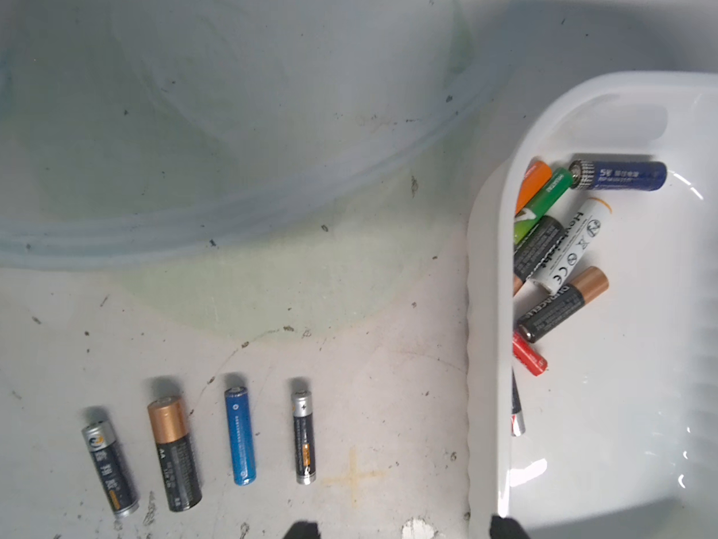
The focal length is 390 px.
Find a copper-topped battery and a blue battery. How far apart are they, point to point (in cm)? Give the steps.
Copper-topped battery: pixel (165, 409), depth ≈ 17.0 cm
Blue battery: pixel (241, 441), depth ≈ 18.1 cm
Offset in the image plane ≈ 3.4 cm
Depth offset = 18.1 − 17.0 = 1.1 cm
Total distance = √(offset in the image plane² + depth offset²) = √(3.4² + 1.1²) = 3.6 cm
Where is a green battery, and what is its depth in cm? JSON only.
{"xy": [559, 183], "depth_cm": 18.6}
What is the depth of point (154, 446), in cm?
18.3
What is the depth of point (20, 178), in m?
0.158
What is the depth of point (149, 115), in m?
0.163
